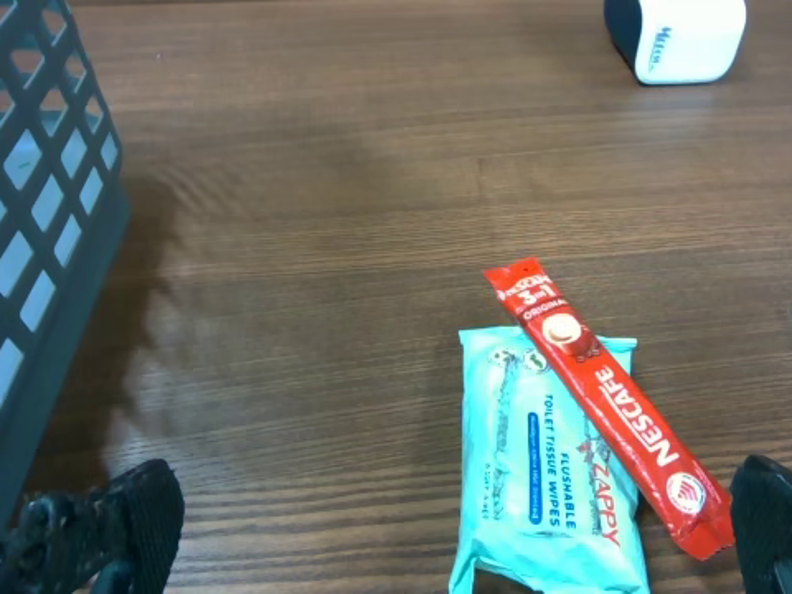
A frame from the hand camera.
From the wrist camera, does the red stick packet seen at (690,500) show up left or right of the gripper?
Relative to the gripper, the red stick packet seen at (690,500) is on the right.
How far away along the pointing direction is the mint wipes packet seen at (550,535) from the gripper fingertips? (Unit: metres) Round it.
Moving straight along its axis, the tool tip reaches the level of the mint wipes packet seen at (550,535) after 0.06 m.
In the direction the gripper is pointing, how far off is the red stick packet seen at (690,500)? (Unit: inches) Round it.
Only counting the approach direction, the red stick packet seen at (690,500) is forward of the fingertip plane by 3 in.
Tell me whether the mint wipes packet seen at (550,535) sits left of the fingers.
no
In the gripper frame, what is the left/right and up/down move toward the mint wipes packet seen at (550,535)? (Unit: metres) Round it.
To line the gripper up with the mint wipes packet seen at (550,535) in its own frame, it should move 0.03 m right and 0.09 m down.
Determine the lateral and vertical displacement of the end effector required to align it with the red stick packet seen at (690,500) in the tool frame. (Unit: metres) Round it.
To line the gripper up with the red stick packet seen at (690,500) in its own frame, it should move 0.09 m right and 0.08 m down.
